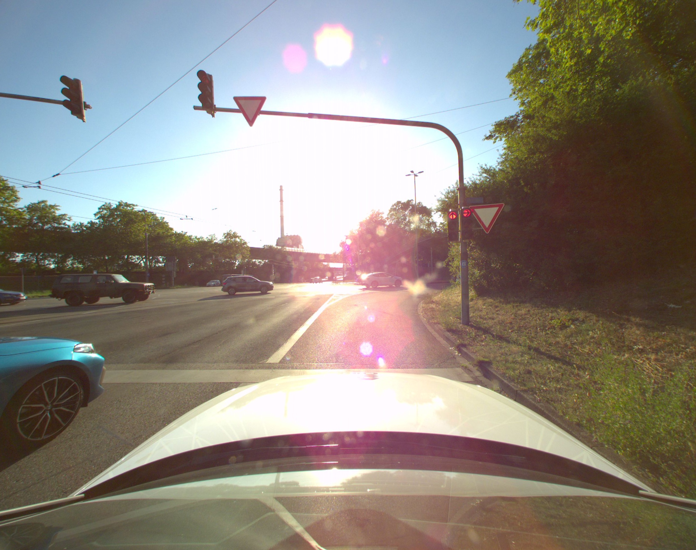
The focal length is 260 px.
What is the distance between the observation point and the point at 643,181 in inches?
251

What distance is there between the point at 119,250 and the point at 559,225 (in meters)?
70.1

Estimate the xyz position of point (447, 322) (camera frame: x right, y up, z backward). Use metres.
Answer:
(2.39, -1.23, -6.59)

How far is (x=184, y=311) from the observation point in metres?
11.8

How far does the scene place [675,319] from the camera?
4094 millimetres

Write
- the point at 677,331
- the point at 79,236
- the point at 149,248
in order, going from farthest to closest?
the point at 79,236, the point at 149,248, the point at 677,331

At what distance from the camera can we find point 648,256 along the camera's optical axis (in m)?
5.94

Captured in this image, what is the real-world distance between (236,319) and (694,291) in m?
11.1

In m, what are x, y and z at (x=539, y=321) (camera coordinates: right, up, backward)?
(4.26, -1.09, -5.96)

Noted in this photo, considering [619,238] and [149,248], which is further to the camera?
[149,248]

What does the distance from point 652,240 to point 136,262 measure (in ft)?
246

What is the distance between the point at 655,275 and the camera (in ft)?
18.6

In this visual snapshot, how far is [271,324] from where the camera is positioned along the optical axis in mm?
8187

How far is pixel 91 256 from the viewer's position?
172 feet

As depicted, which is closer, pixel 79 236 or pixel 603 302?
pixel 603 302

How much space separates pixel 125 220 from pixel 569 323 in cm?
7175

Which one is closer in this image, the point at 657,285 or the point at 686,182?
the point at 657,285

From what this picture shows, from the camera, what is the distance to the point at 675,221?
5.69m

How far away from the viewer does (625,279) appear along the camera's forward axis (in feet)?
20.0

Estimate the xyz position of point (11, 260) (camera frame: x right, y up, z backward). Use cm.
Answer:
(-6700, 254, -5106)

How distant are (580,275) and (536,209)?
6.72 feet

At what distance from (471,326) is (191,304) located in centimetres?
1487

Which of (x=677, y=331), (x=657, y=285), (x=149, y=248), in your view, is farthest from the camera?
(x=149, y=248)
